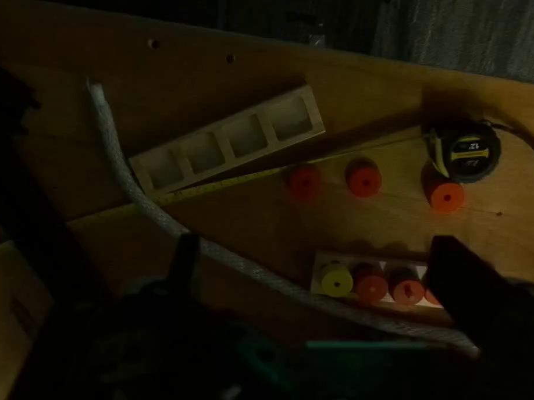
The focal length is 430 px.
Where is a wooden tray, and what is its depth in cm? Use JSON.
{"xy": [224, 141], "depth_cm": 46.5}
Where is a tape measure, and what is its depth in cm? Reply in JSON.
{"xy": [470, 154], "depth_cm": 42.9}
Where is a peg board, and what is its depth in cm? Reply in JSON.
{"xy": [351, 260], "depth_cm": 50.7}
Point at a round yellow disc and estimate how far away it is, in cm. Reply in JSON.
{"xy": [336, 279], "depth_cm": 49.2}
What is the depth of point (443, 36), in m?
1.20
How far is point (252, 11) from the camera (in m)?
1.19
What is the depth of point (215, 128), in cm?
46.1
